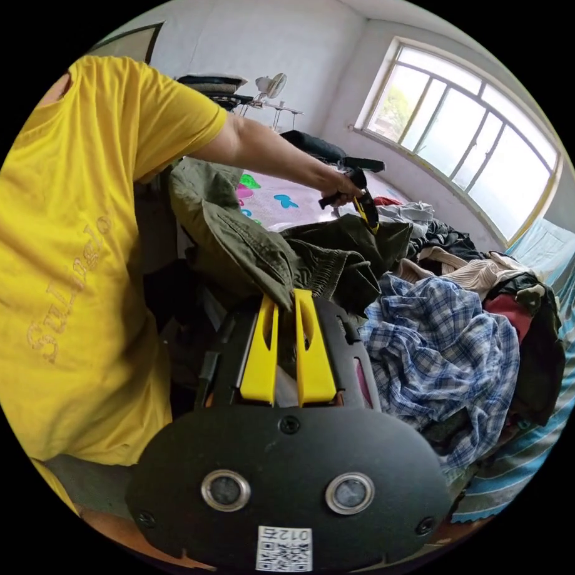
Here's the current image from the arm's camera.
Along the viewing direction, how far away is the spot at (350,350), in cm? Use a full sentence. From where the picture was taken, the spot at (350,350) is about 7.4 cm away.
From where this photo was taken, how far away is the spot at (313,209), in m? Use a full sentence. Looking through the camera, the spot at (313,209) is about 0.642 m away.
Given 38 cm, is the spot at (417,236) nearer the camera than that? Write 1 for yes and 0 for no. 0
